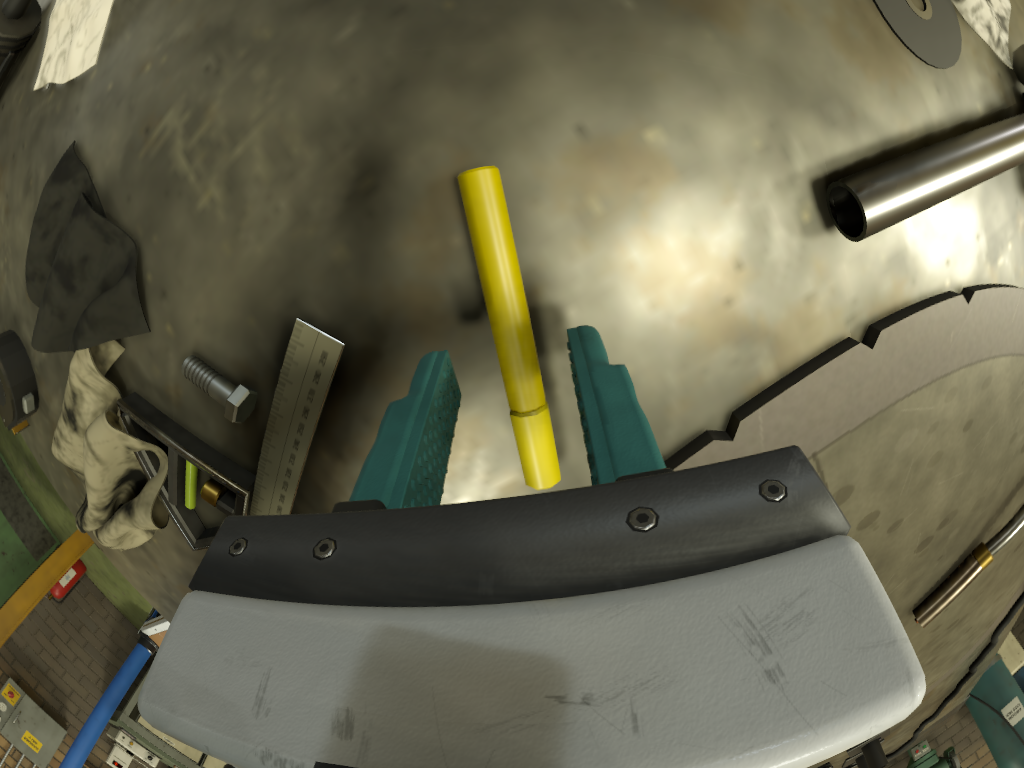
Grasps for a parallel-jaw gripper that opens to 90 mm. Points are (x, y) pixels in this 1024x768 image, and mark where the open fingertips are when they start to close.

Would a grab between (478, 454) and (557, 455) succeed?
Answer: No

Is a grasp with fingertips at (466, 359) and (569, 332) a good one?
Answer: Yes

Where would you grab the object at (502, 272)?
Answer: [[469, 344], [561, 327]]

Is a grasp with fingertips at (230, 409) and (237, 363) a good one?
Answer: Yes

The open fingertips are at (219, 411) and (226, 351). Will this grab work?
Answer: Yes

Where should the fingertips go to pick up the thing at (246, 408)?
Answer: [[217, 407], [225, 354]]

